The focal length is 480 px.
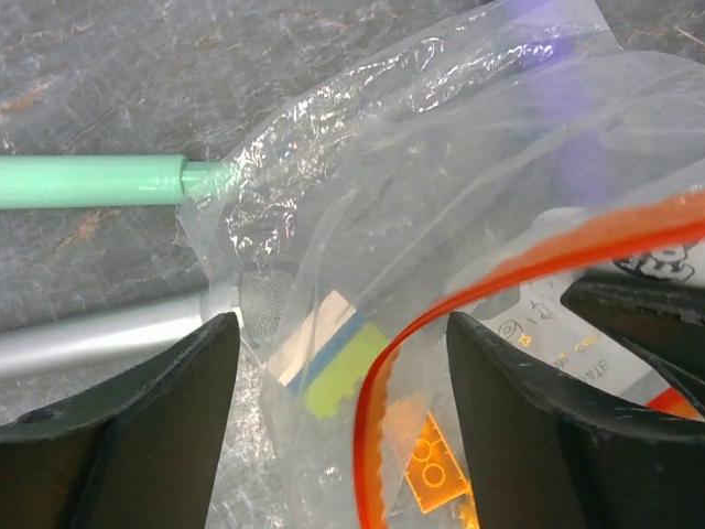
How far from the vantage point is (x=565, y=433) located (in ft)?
0.230

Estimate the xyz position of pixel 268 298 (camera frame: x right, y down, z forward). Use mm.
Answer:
(-54, 22, 307)

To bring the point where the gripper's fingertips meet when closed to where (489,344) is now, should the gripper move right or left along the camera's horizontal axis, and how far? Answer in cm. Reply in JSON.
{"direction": "right", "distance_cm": 3.7}

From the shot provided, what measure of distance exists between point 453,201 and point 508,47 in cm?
11.5

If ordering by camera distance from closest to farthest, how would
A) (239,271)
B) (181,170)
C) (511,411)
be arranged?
1. (511,411)
2. (181,170)
3. (239,271)

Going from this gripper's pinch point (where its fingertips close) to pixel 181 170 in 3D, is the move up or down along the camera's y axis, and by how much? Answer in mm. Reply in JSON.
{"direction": "up", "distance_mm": 78}

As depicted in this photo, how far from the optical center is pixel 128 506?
73mm

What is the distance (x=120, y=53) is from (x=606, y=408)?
0.367 meters

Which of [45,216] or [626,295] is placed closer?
[626,295]

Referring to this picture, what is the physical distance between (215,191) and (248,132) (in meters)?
0.052

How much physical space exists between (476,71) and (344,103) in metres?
0.094

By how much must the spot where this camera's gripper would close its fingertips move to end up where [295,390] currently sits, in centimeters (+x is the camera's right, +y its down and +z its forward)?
(-3.4, 6.3, 15.9)

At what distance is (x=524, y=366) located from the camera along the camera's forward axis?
0.335 feet

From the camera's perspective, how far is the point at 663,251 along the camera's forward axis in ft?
0.346

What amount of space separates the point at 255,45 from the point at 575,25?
226 millimetres

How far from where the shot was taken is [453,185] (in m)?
0.324

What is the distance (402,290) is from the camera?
316 millimetres

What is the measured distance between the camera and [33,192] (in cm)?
29.3

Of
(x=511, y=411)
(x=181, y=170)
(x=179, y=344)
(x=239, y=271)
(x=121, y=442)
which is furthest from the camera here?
(x=239, y=271)

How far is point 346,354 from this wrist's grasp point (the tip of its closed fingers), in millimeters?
150

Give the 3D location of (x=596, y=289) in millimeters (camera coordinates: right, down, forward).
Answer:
(60, 6, 118)

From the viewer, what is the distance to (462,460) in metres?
0.293

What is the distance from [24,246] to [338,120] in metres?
0.231

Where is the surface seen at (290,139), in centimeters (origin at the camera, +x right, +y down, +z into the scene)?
(-4.3, -8.6, 32.8)

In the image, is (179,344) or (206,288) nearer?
(179,344)

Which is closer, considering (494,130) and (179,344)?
(179,344)

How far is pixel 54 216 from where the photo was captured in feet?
1.054
